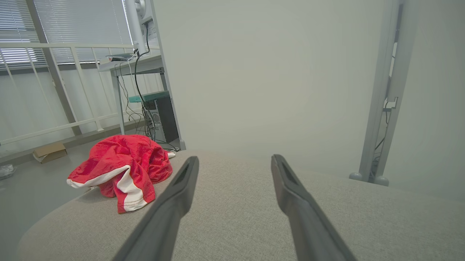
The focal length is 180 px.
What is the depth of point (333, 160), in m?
0.650
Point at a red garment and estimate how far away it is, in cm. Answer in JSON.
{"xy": [126, 165], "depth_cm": 35.9}
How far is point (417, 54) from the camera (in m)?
0.432
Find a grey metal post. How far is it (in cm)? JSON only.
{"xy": [39, 25], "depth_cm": 171.6}
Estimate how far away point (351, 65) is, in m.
0.522
